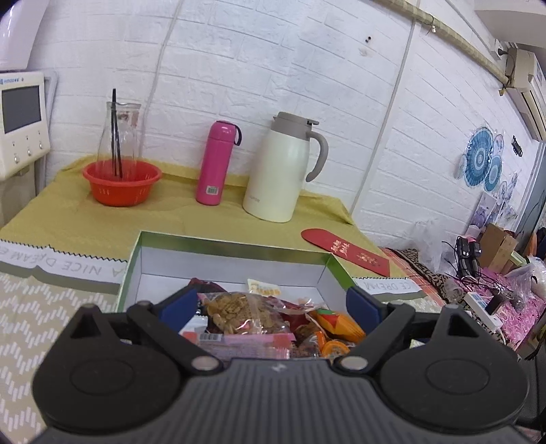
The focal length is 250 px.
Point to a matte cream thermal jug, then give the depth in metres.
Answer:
(280, 170), 0.573 metres

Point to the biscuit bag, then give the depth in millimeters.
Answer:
(235,309), 238 millimeters

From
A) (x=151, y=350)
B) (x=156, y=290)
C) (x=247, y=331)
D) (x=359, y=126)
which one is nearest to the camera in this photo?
(x=151, y=350)

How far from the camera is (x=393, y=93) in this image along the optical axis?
67.3cm

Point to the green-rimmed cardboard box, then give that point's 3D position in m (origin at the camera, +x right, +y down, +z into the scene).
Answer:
(235, 244), at (-0.059, 0.022, 0.327)

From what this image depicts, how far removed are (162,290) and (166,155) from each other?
409 mm

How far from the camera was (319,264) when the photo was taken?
0.39m

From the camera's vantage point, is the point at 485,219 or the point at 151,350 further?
the point at 485,219

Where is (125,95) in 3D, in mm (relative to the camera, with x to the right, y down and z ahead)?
(-379, -319, 469)

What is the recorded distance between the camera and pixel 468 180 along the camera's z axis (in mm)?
972

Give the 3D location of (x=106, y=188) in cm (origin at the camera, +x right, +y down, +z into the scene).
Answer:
(-33.5, -7.5, 40.0)

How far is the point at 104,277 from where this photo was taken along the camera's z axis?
0.896 feet

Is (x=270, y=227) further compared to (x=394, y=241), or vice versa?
(x=394, y=241)

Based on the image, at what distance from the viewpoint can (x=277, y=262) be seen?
360mm

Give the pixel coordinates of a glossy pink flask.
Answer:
(215, 162)

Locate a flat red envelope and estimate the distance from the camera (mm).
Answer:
(345, 251), 576 mm

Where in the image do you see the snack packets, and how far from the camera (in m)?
(253, 318), 0.234 m

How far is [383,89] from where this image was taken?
2.165 ft

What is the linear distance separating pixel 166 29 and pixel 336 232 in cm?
68.8

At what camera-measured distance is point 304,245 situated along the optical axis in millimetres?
547

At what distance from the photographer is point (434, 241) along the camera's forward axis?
892mm

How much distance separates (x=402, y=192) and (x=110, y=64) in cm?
101.1

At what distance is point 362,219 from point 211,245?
66.6cm
